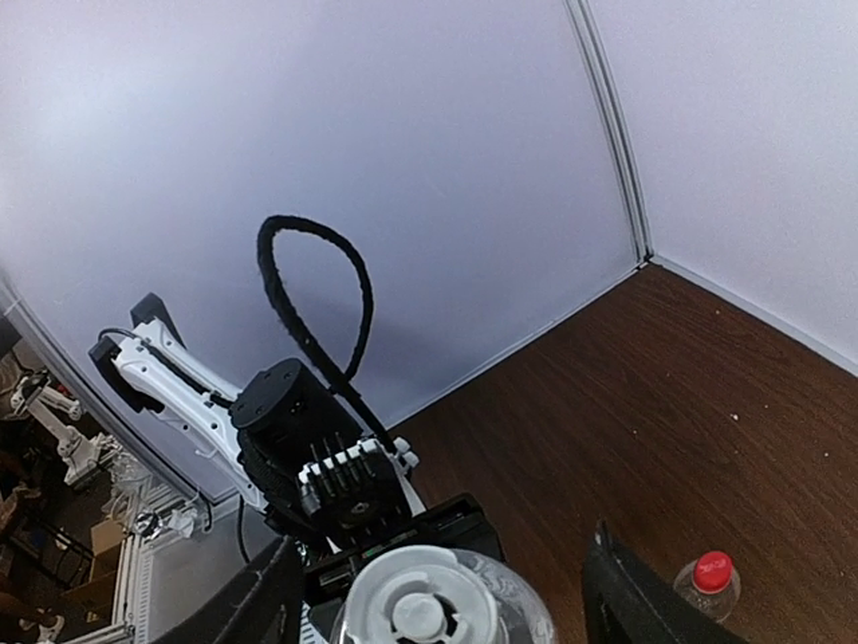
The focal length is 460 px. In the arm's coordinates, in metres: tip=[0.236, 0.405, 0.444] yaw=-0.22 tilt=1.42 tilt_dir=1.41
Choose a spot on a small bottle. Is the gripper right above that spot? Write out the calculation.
Small bottle: pixel (707, 582)
Where the gripper would land: (442, 562)
Error right in the picture ~ 0.101 m
Error up in the picture ~ 0.061 m (as if seen from straight overhead; perspective puts the point's pixel below the landing spot)
Picture right, in the arm's axes = (cos(yaw), sin(yaw)) = (cos(-0.22), sin(-0.22)) = (0.976, -0.218)
Picture up, in the arm's axes = (-sin(yaw), cos(yaw)) = (0.218, 0.976)
Move = error right * picture right + error up * picture up = 0.101 * (0.976, -0.218) + 0.061 * (0.218, 0.976) = (0.112, 0.038) m
Goal = tip + move = (0.236, 0.405) + (0.112, 0.038) = (0.348, 0.443) m
Distance to move = sqrt(0.112**2 + 0.038**2) = 0.118 m
Lined up (within 0.02 m)? 0.118 >= 0.02, so no
